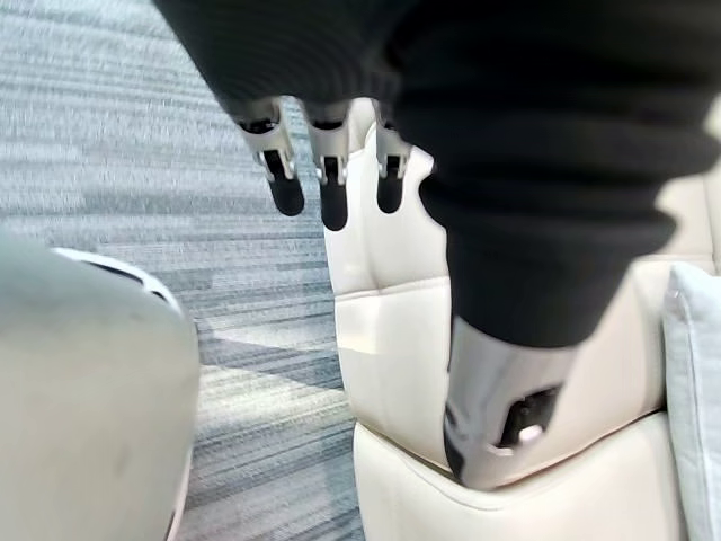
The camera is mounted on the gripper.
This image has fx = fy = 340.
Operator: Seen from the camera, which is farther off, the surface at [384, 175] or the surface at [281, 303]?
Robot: The surface at [281, 303], it's more distant.
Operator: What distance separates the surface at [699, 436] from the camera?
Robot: It's roughly 15.6 inches from the lens.
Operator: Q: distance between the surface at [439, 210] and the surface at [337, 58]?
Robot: My estimate is 1.3 inches.
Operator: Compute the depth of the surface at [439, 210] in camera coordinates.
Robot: Depth: 2.7 inches.
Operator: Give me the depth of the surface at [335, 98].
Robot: Maybe 3.0 inches.
